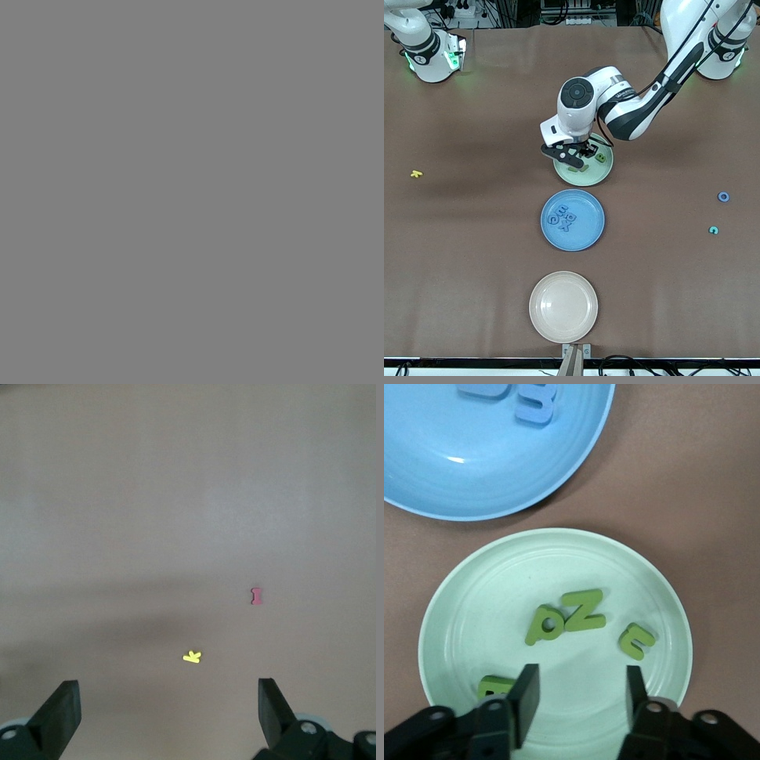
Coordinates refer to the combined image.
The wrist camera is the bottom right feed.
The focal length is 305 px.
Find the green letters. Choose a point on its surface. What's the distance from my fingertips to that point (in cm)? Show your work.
Where the fingertips would meet: at (582, 690), depth: about 16.4 cm
Green letters: at (575, 616), depth: about 22.7 cm
Forward = object depth - fingertip depth = 22.7 - 16.4 = 6.3 cm
Right of the fingertips: about -0.9 cm
Down from the fingertips: about -3.1 cm
Total distance = sqrt(forward^2 + right^2 + down^2) = sqrt(6.3^2 + (-0.9)^2 + (-3.1)^2) = 7.1 cm
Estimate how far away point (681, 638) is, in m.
0.221
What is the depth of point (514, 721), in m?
0.119
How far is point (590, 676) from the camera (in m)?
0.247
